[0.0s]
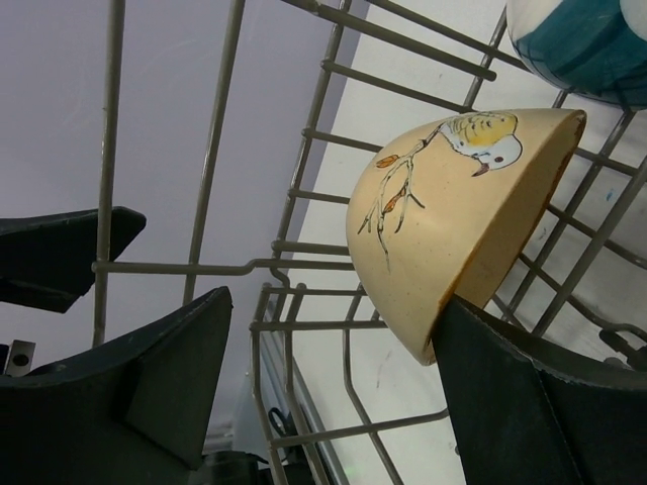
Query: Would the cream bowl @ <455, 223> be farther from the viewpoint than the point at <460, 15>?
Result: No.
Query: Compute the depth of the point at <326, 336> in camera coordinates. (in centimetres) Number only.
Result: 47.4
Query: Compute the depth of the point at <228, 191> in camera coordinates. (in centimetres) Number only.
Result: 52.7
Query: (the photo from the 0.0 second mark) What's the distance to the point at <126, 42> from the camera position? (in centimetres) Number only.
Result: 40.5
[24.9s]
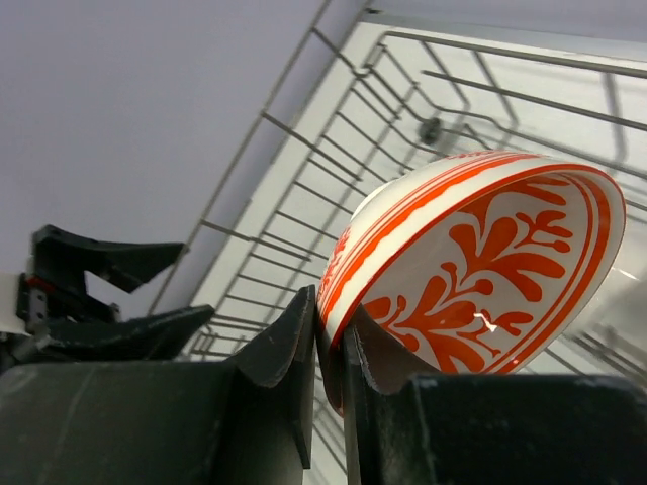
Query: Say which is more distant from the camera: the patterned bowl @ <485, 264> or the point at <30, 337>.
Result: point at <30, 337>
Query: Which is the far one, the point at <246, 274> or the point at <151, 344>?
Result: point at <246, 274>
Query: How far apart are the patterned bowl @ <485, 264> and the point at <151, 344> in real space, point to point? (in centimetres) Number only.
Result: 26.1
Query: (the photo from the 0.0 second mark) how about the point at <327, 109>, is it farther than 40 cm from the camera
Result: Yes.
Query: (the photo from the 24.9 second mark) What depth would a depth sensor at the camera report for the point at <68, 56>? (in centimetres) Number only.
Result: 53.6
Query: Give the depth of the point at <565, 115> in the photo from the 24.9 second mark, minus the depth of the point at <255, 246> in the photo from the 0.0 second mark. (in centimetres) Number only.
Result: -15.1
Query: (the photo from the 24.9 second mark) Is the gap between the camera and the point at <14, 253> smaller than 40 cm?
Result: No.
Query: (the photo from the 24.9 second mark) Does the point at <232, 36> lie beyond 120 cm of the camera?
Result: No.
